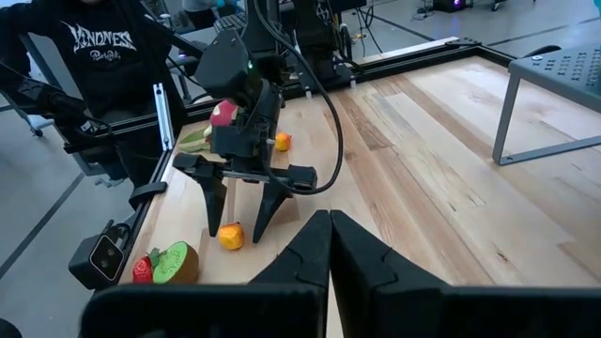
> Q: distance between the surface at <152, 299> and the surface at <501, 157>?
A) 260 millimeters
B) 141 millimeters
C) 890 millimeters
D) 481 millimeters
D
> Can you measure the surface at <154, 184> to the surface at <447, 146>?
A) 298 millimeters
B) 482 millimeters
B
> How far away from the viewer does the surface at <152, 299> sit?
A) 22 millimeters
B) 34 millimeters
B
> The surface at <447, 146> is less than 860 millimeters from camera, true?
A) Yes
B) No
A
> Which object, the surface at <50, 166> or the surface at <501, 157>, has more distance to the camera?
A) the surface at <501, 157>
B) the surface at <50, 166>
B
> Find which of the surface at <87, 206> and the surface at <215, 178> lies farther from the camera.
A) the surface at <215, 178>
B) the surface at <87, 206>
B
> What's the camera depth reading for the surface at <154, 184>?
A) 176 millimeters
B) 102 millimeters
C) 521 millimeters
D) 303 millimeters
C
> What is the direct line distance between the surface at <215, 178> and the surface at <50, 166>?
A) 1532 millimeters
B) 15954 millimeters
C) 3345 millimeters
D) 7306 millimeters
C
